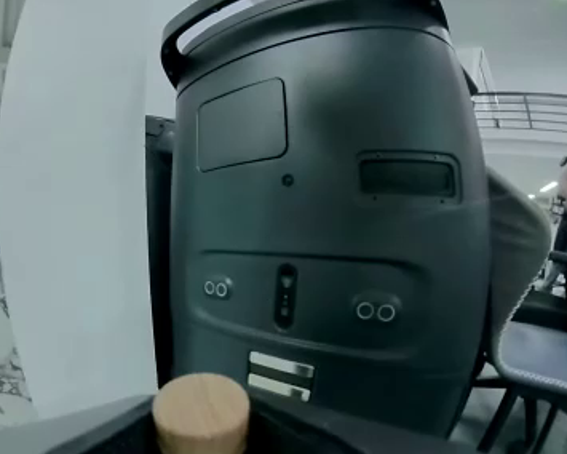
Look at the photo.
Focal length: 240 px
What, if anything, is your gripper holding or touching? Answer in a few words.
A light wooden cylinder

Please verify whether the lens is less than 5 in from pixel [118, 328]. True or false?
False

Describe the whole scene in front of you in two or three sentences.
A tall, dark machine with rounded edges, paired round sensors or ports and two shiny metal strips fills most of the view, beside a plain white wall or column. On the right is a chair with a grey back and dark legs, with a railing higher up in the background. At the bottom edge, a light wooden cylinder sits between dark gripper parts.

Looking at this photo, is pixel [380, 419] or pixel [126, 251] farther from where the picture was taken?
Pixel [126, 251] is the more distant one.

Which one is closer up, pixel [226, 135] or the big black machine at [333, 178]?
The big black machine at [333, 178] is closer to the camera.

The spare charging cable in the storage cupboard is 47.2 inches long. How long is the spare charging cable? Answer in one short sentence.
The spare charging cable is 47.2 inches long.

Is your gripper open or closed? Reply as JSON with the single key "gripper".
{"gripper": "closed"}

